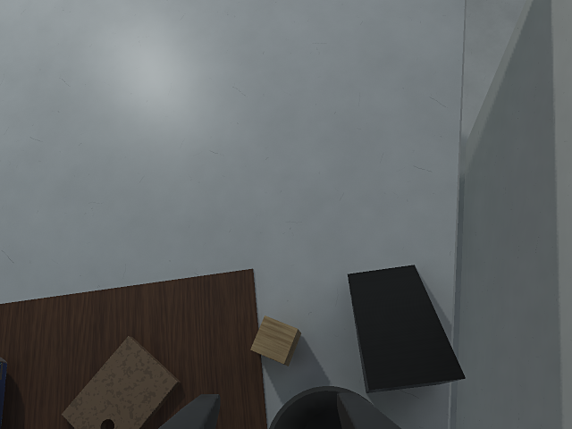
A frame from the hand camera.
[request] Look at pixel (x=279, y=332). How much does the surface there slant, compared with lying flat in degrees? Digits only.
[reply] 0
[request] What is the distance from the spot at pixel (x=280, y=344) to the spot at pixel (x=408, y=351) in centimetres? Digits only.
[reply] 11
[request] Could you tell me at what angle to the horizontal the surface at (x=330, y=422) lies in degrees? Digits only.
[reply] 0
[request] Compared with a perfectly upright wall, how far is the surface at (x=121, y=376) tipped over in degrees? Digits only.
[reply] 90
